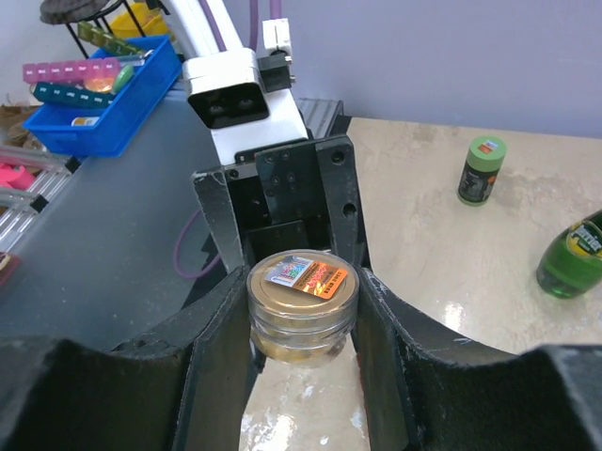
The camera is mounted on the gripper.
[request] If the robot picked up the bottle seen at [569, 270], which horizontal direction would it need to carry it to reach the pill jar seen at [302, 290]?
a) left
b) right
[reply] a
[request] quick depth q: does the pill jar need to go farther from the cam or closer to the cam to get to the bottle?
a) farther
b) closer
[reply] a
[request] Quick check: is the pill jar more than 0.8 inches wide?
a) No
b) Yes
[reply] b
